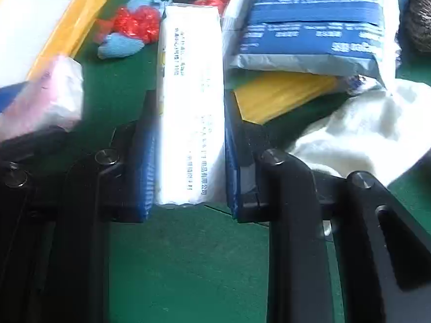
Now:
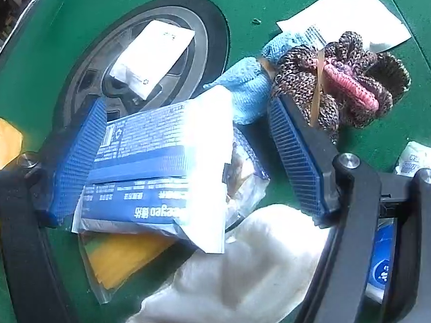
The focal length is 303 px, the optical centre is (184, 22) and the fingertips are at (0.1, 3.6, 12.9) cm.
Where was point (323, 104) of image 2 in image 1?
out of view
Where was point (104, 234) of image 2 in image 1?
[259, 73]
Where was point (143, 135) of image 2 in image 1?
out of view
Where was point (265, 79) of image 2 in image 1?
out of view
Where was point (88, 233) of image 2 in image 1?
[237, 71]
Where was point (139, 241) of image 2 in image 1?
[294, 86]
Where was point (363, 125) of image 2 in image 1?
out of view
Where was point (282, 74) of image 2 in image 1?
out of view
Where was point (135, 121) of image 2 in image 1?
out of view
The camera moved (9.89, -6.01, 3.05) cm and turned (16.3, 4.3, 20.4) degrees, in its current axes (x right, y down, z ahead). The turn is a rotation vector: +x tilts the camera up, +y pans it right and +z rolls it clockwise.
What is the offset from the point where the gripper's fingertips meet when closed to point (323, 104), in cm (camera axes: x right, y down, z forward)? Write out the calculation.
Same point in image 1: out of view, so can't triangulate
Estimated depth ~ 13.2 cm
Right of the camera ~ 6.7 cm
Down from the camera ~ 3.9 cm
Offset = (right, down, depth) - fingertips = (6.7, 3.9, 13.2) - (0.1, 3.6, 12.9) = (6.6, 0.3, 0.3) cm
Between the fingers? no
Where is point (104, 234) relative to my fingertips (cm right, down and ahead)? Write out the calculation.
Same point in image 1: (259, 73)
Lens distortion: too large to triangulate
Estimated depth ~ 15.1 cm
Right of the camera ~ -5.1 cm
Down from the camera ~ 13.3 cm
Offset = (right, down, depth) - fingertips = (-5.1, 13.3, 15.1) - (0.1, 3.6, 12.9) = (-5.2, 9.7, 2.2) cm
Between the fingers? no
